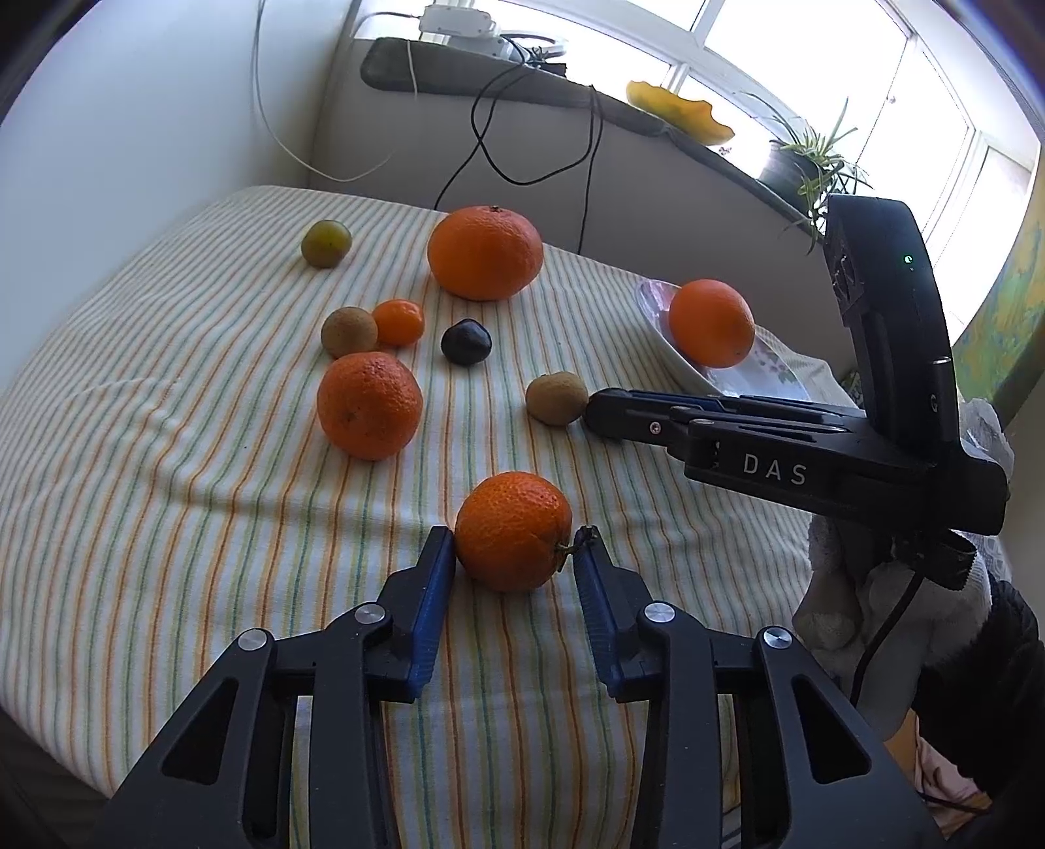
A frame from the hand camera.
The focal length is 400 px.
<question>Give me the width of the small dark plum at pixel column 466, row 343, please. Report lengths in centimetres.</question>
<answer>2.4 cm, roughly.</answer>
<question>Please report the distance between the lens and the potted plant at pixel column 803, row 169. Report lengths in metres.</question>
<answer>Estimated at 0.409 m.</answer>
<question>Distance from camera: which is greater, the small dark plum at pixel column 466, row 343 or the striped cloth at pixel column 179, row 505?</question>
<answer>The small dark plum.</answer>
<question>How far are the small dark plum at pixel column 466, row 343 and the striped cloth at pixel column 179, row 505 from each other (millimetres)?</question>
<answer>146 mm or so.</answer>
